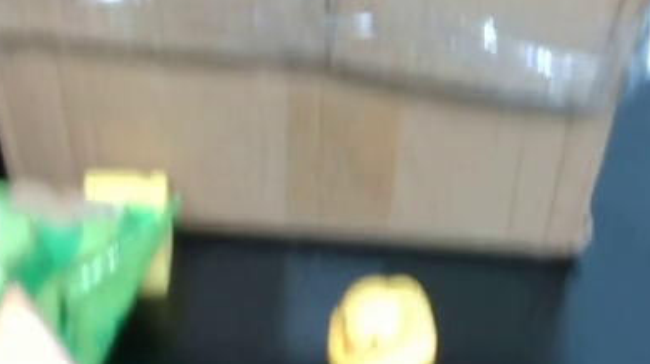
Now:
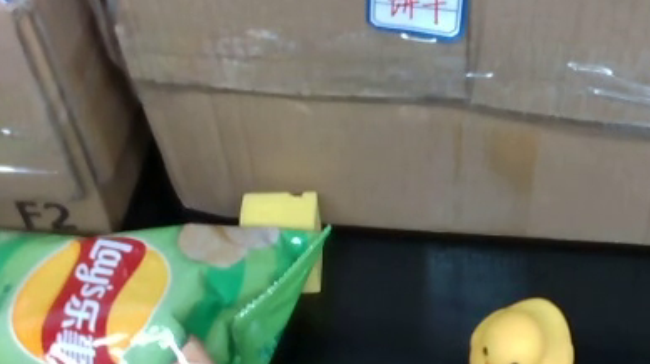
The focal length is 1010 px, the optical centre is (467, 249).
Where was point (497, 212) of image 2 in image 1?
[357, 203]
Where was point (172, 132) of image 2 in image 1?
[10, 98]
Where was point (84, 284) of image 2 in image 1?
out of view
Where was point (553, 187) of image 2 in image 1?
[415, 172]
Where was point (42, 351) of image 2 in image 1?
out of view
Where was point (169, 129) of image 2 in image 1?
[7, 93]
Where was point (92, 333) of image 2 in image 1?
out of view
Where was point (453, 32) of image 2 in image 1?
out of view
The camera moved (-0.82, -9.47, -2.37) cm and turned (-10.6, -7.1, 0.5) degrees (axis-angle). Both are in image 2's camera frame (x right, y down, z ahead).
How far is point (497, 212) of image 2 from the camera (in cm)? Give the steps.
Match in image 1: (357, 203)
Lens distortion: small
Corrected for the turn = (357, 203) rotated by (10.6, 7.1, -0.5) degrees = (480, 13)
Shift in y = 13 - 212 = -199 px
Pixels from centre = 13 - 249 = -236 px
Depth = (focal length × move down - pixels from centre × move ahead) / shift = (1010 × (-9.47) - (-236) × (-2.37)) / (-199) = (-9564.7 - 559.32) / (-199) = -10124.02 / (-199) = 50.9 cm
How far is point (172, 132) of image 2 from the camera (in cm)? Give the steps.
Match in image 1: (10, 98)
Lens distortion: small
Corrected for the turn = (10, 98) rotated by (10.6, 7.1, -0.5) degrees = (135, -85)
Shift in y = -85 - 132 = -217 px
Pixels from centre = -85 - 249 = -334 px
Depth = (focal length × move down - pixels from centre × move ahead) / shift = (1010 × (-9.47) - (-334) × (-2.37)) / (-217) = (-9564.7 - 791.58) / (-217) = -10356.28 / (-217) = 47.7 cm
